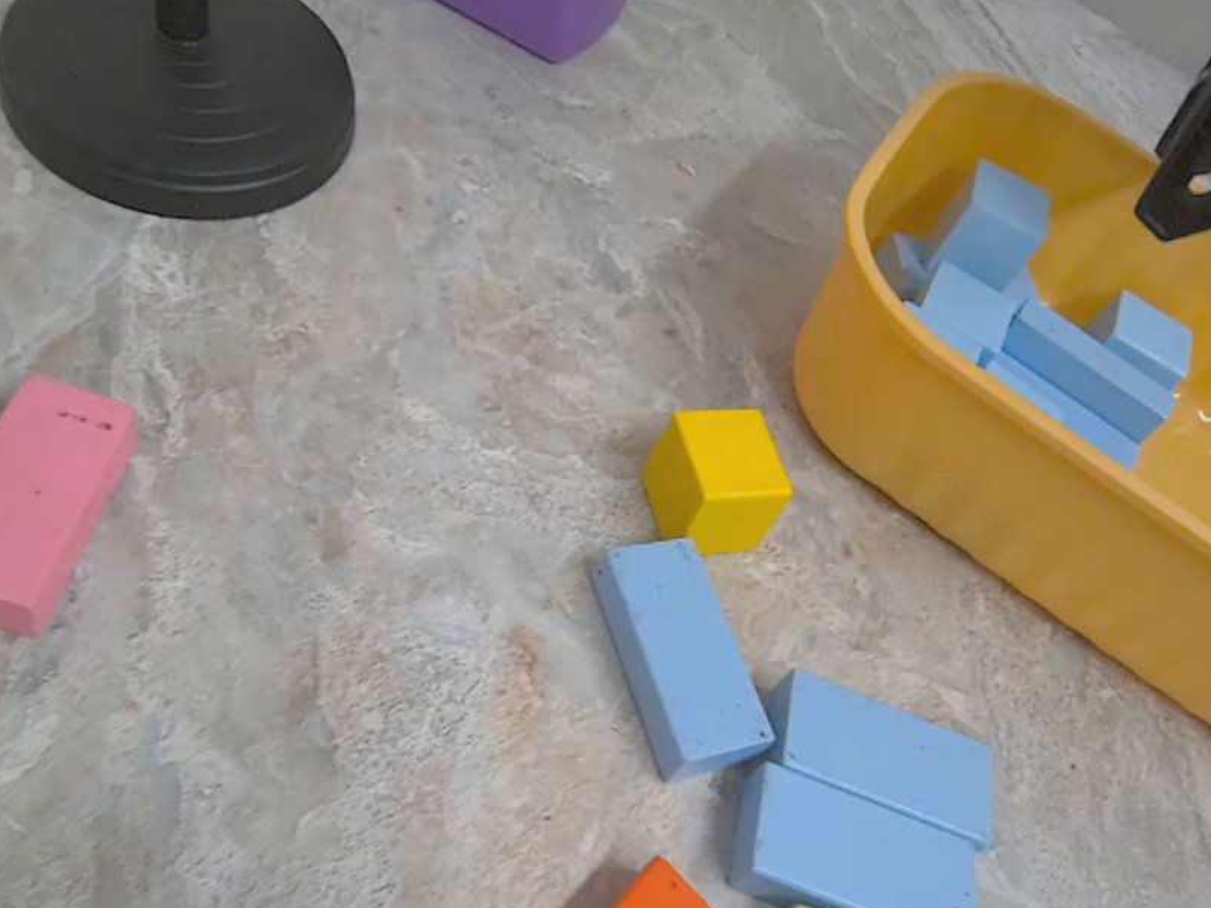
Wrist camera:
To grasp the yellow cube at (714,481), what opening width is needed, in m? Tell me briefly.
Maybe 0.041 meters.

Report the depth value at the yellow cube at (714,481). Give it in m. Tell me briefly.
Depth: 0.275 meters.

